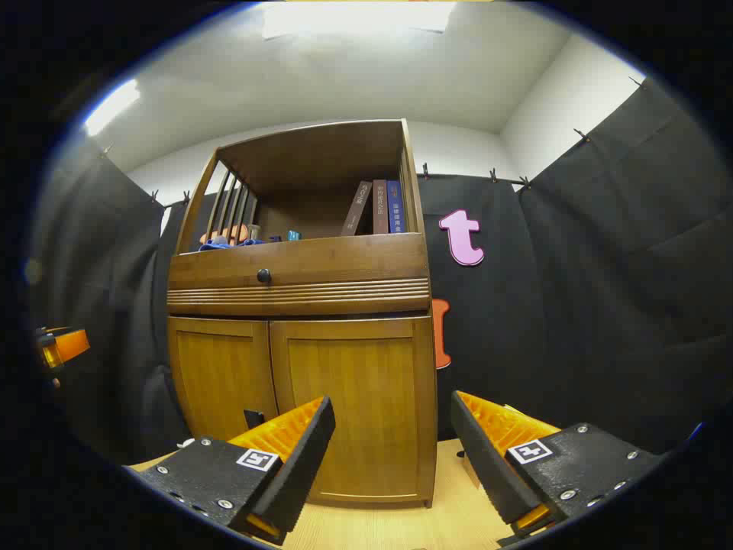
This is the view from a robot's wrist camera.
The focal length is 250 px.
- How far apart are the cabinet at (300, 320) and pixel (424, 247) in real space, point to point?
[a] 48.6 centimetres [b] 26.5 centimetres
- b
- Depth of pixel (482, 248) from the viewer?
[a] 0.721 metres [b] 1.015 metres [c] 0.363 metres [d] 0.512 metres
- b
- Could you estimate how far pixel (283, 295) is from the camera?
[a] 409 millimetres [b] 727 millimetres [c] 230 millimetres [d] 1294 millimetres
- a
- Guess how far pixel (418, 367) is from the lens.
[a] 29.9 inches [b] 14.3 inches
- b
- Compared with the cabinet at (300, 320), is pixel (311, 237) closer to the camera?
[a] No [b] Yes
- a
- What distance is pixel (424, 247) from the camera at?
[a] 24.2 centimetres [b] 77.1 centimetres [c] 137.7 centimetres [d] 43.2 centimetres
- d
